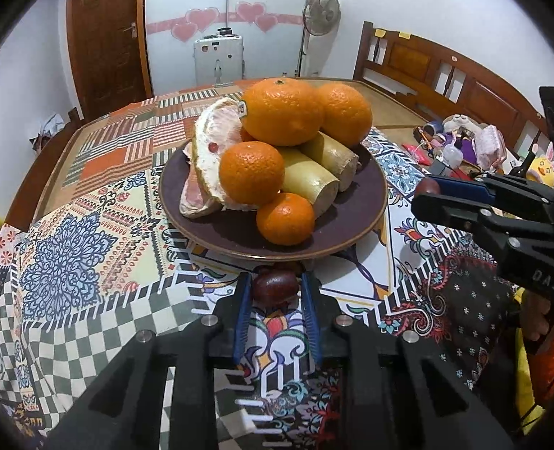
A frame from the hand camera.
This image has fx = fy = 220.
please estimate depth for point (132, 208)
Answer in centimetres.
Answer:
The depth is 17.5cm.
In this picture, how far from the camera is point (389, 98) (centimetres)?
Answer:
The depth is 112.3cm.
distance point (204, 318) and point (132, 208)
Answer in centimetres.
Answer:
Close to 15.2cm.
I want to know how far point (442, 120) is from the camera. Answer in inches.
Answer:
That's 35.1in.
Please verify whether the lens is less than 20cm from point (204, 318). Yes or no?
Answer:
yes
